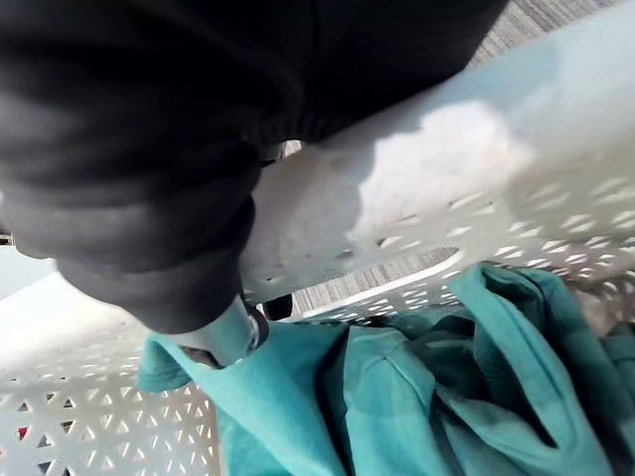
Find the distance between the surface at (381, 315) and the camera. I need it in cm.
18.1 centimetres
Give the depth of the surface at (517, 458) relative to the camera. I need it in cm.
11.4 centimetres
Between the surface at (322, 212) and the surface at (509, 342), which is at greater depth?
the surface at (509, 342)
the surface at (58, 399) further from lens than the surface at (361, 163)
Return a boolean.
true
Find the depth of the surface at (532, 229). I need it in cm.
10.2 centimetres
